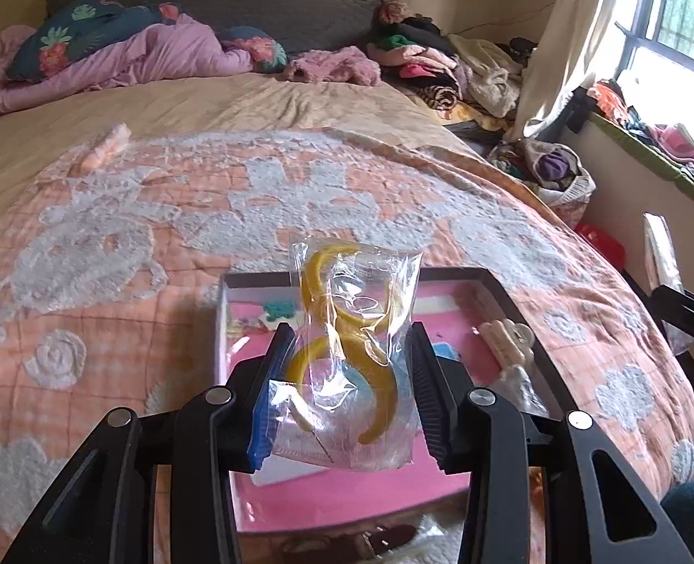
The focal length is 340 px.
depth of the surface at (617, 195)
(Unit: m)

approximately 1.289 m

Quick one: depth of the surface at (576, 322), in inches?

approximately 15.5 in

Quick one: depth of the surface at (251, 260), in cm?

approximately 37.5 cm

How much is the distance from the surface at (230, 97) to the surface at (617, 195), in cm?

approximately 181.3 cm

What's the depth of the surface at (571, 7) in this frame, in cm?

approximately 100.9 cm

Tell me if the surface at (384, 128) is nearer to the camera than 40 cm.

no

